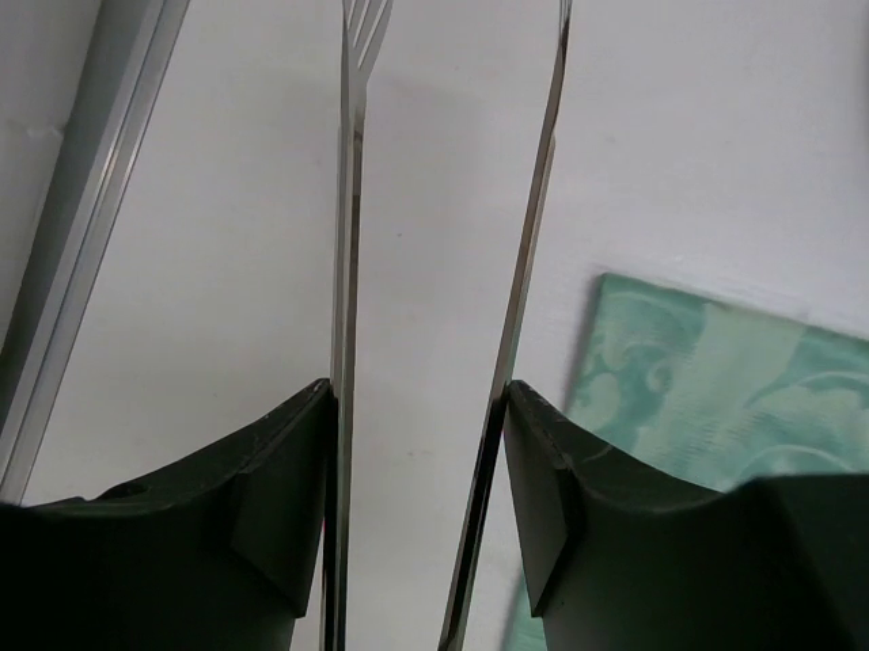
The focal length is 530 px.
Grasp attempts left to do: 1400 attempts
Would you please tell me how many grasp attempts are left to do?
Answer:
There are 1400 grasp attempts left to do.
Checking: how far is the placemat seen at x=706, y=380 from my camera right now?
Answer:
Roughly 26 cm.
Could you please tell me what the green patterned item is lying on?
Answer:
The green patterned item is lying on a white surface.
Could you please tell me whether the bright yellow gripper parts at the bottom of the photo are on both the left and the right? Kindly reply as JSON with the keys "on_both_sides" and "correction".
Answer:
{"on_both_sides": true, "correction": "The gripper parts are black, not bright yellow."}
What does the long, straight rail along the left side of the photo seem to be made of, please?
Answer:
Silvery metal
